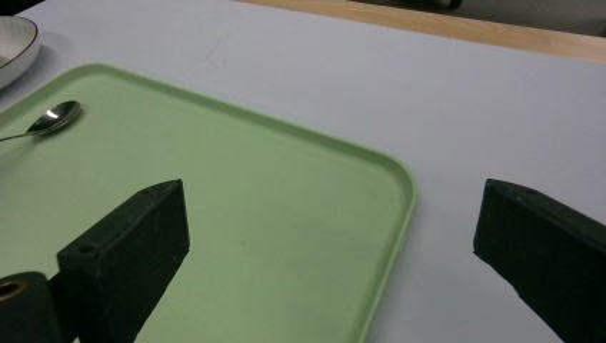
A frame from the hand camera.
The spot at pixel (157,199) appears at a camera distance of 8 cm.
Of the spot at pixel (383,15) and the spoon seen at (52,117), the one nearer the lens is the spoon seen at (52,117).
Between the spot at pixel (36,236) and the spot at pixel (43,179), the lens is nearest to the spot at pixel (36,236).
